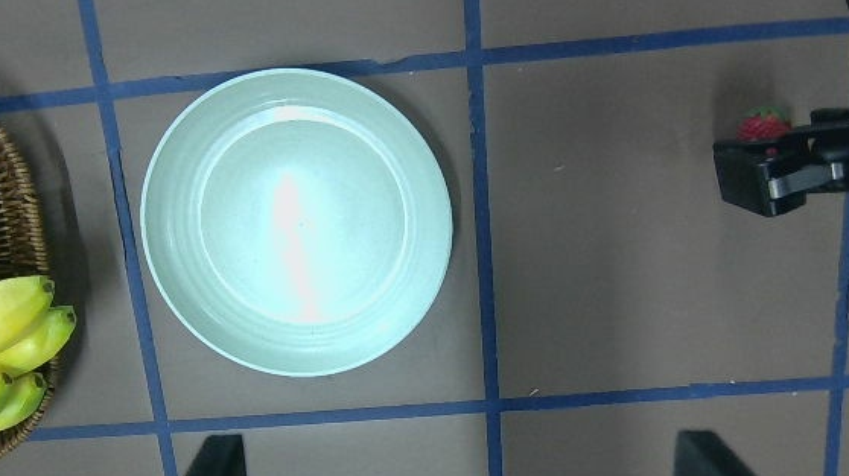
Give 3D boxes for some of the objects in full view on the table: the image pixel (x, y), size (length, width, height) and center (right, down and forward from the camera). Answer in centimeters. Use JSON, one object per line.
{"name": "light green plate", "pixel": [295, 222], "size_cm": [19.1, 19.0, 2.4], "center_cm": [-8.1, -0.7, 46.1]}

